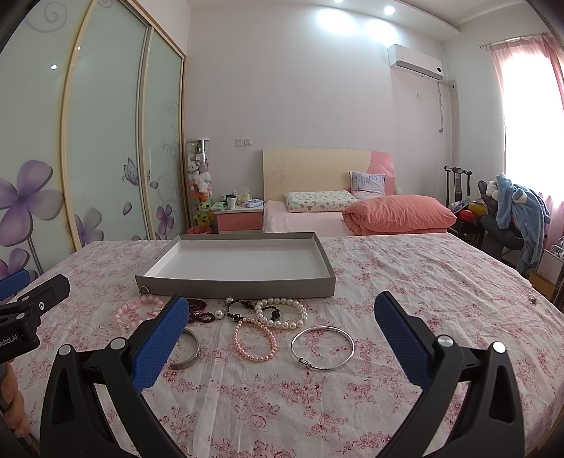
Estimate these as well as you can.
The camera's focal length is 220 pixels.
Relative to the camera, the spot at pixel (409, 217) sits at a depth of 1.2 meters.
From the look of it, the spot at pixel (159, 133) is 1.6 meters from the camera.
The estimated depth of the spot at pixel (388, 138) from the camera is 2.3 meters.
The picture puts the spot at pixel (186, 105) at a depth of 2.1 meters.
In camera coordinates, the spot at pixel (356, 114) has a depth of 2.2 meters.
The spot at pixel (243, 61) is at a depth of 1.9 meters.
The 3D distance between the spot at pixel (186, 105) and the spot at pixel (463, 138) comes to 3.5 meters.
The spot at pixel (243, 61) lies at a distance from the spot at pixel (356, 114) of about 1.4 meters.
